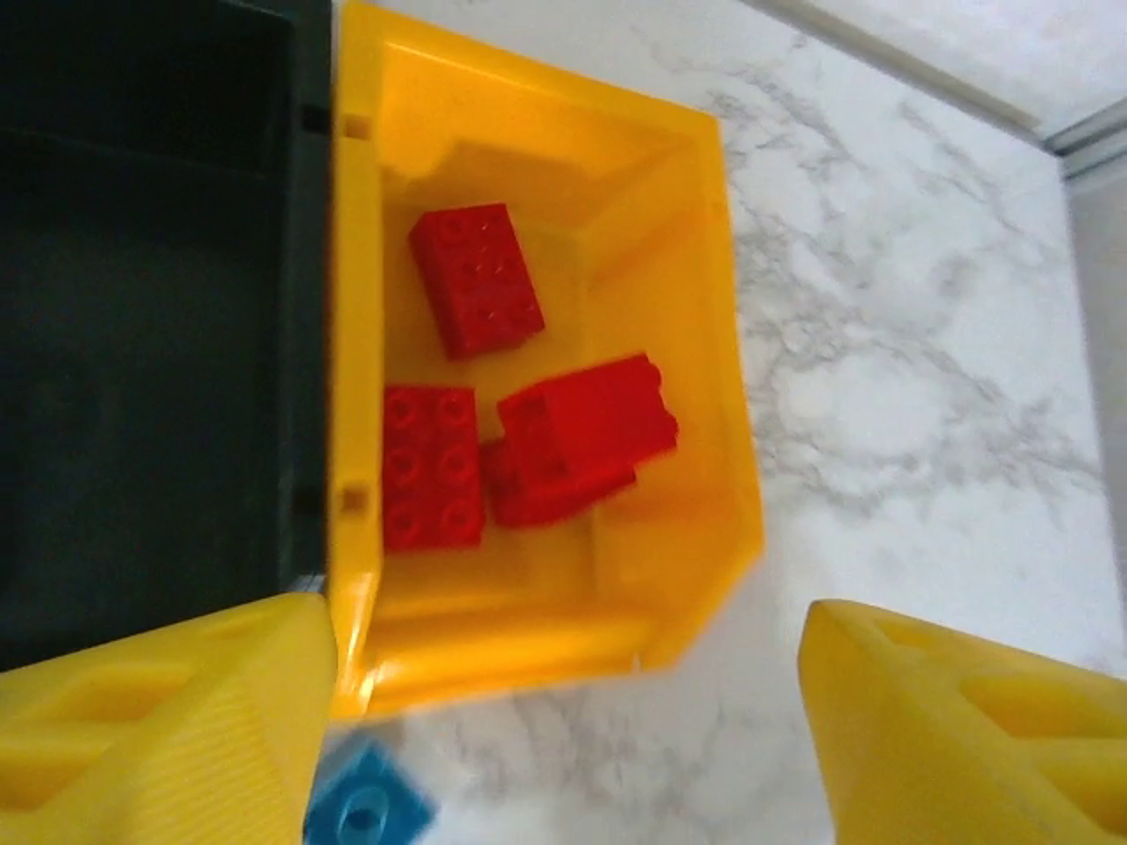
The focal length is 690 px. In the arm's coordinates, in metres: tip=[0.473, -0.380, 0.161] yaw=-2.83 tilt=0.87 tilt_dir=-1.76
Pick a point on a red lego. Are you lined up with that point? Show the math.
Red lego: pixel (467, 250)
Spot straight below the gripper: (346, 597)
Error right in the picture ≈ 0.027 m
Error up in the picture ≈ 0.115 m
Picture right, in the arm's axes = (cos(yaw), sin(yaw)) = (cos(-2.83), sin(-2.83)) = (-0.952, -0.307)
Picture up, in the arm's axes = (-sin(yaw), cos(yaw)) = (0.307, -0.952)
Move = error right · picture right + error up · picture up = 0.027 · (-0.952, -0.307) + 0.115 · (0.307, -0.952) = (0.010, -0.118) m
Target = tip + move = (0.473, -0.380) + (0.010, -0.118) = (0.483, -0.498) m
Length of the move = √(0.010² + (-0.118)²) = 0.118 m
Lined up (within 0.02 m)? 0.118 ≥ 0.02, so no
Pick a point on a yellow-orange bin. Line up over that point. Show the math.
Yellow-orange bin: pixel (448, 122)
Spot straight below the gripper: (346, 597)
Error right in the picture ≈ 0.007 m
Error up in the picture ≈ 0.138 m
Picture right, in the arm's axes = (cos(yaw), sin(yaw)) = (cos(-2.83), sin(-2.83)) = (-0.952, -0.307)
Picture up, in the arm's axes = (-sin(yaw), cos(yaw)) = (0.307, -0.952)
Move = error right · picture right + error up · picture up = 0.007 · (-0.952, -0.307) + 0.138 · (0.307, -0.952) = (0.036, -0.134) m
Target = tip + move = (0.473, -0.380) + (0.036, -0.134) = (0.509, -0.514) m
Length of the move = √(0.036² + (-0.134)²) = 0.139 m
Lined up before moving (within 0.02 m)? 0.139 ≥ 0.02, so no
